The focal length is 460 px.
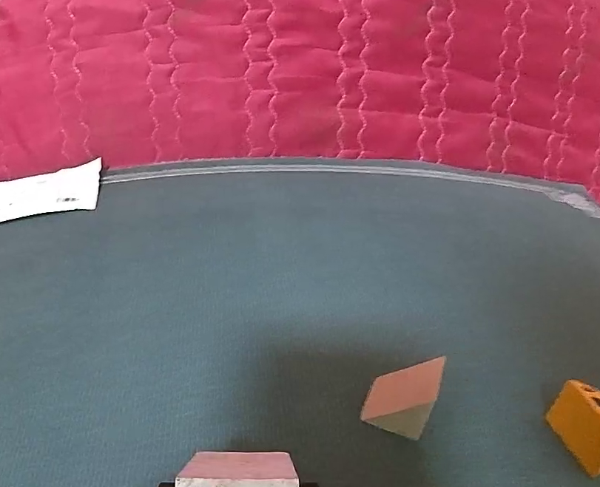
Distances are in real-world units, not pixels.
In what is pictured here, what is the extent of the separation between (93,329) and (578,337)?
312 mm

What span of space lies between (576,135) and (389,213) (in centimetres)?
38.3

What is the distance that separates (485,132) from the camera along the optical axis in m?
0.54

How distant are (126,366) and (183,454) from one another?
0.211 feet

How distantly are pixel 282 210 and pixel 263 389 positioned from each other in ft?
0.65

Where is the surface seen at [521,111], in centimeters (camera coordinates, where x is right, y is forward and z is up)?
(28.5, 53.1, 18.8)

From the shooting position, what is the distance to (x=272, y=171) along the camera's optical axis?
45.9 centimetres

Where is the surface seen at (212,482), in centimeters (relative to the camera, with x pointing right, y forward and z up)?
(-2.0, 9.3, -5.5)

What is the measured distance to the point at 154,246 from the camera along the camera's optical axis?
0.32 metres

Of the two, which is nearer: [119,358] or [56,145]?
[119,358]

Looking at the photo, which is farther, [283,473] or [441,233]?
[441,233]

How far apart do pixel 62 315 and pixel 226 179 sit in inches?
8.86

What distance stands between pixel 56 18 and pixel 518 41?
51.5 centimetres

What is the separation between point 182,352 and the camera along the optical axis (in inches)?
8.75

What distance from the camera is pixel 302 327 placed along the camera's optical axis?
247 mm

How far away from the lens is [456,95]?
513mm

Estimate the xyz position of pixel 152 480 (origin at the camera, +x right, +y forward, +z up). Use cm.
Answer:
(-5.8, 15.4, -9.2)

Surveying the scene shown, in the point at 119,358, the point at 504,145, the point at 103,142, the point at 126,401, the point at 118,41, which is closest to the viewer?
the point at 126,401

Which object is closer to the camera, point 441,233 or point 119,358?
point 119,358

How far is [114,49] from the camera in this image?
42.1cm

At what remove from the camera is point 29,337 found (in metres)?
0.22

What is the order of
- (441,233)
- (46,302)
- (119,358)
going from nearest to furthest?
(119,358) → (46,302) → (441,233)

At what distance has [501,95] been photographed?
519 millimetres
